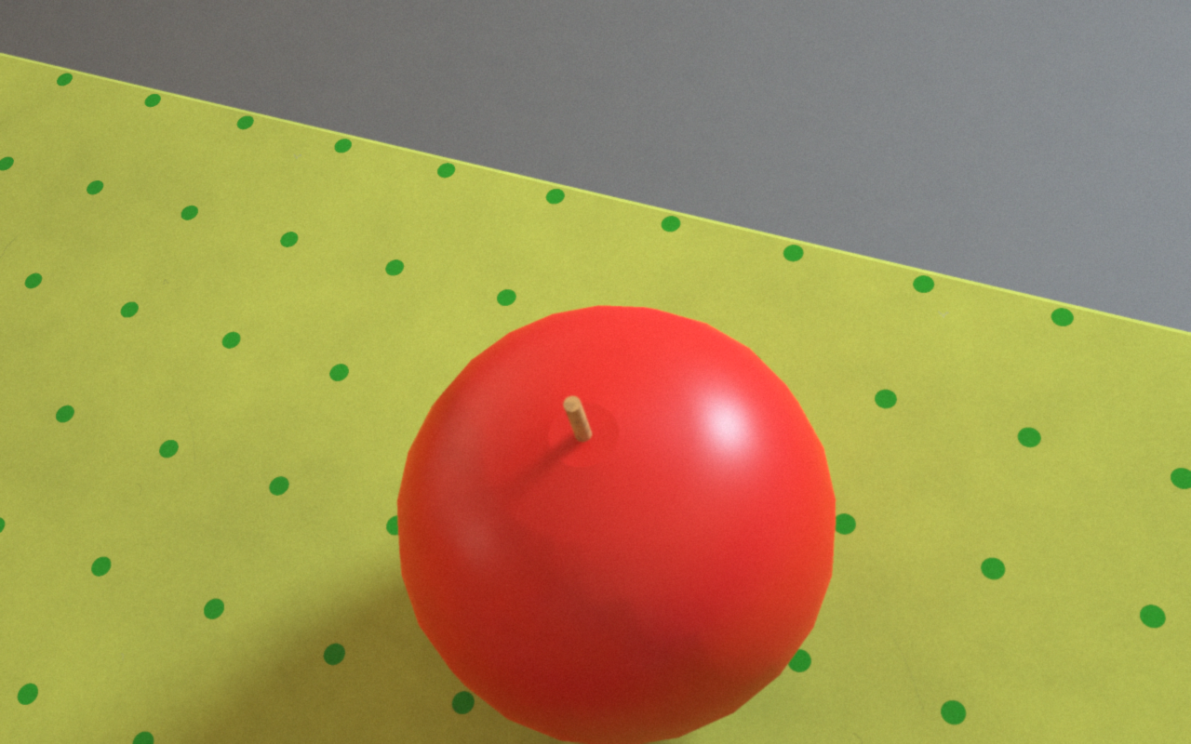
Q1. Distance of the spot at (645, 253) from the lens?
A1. 29.6 centimetres.

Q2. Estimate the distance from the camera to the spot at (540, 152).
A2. 124.4 centimetres.

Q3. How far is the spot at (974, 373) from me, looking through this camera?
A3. 26.9 centimetres.

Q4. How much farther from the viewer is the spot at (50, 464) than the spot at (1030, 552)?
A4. 4.4 centimetres.

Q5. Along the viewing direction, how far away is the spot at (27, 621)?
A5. 27.6 centimetres.

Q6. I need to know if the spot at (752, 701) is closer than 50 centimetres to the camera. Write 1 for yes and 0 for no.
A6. 1

